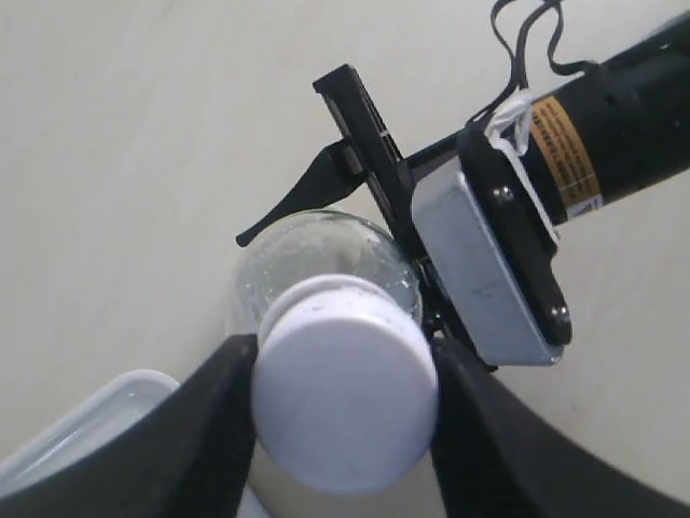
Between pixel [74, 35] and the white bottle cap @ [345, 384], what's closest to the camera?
The white bottle cap @ [345, 384].

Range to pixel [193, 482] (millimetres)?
About 75 millimetres.

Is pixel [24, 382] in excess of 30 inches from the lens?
No.

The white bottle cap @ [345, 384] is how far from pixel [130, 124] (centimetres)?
About 32.5 centimetres.

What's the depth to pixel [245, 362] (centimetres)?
About 10.5 centimetres.

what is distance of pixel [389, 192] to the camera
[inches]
About 9.3 inches.

